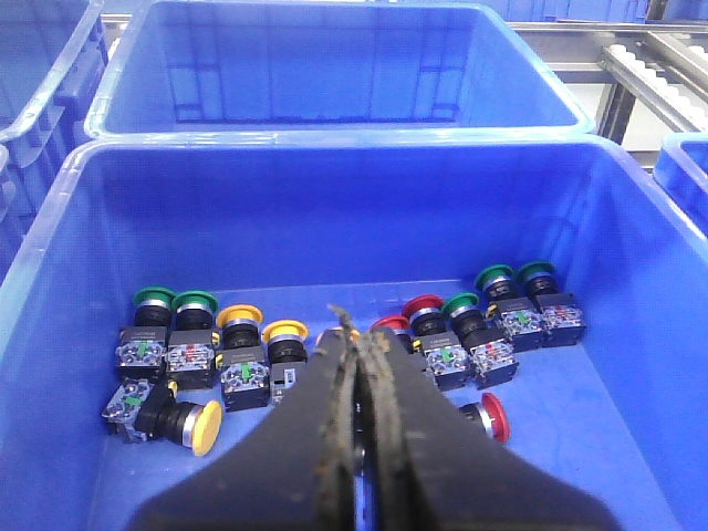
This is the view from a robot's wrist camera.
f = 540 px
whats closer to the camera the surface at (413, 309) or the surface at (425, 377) the surface at (425, 377)
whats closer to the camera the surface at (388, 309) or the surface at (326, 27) the surface at (388, 309)
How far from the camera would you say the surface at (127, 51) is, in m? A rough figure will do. ~0.52 meters
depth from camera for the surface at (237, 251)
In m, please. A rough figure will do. ~0.47 meters
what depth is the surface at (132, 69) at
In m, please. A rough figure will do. ~0.52 meters
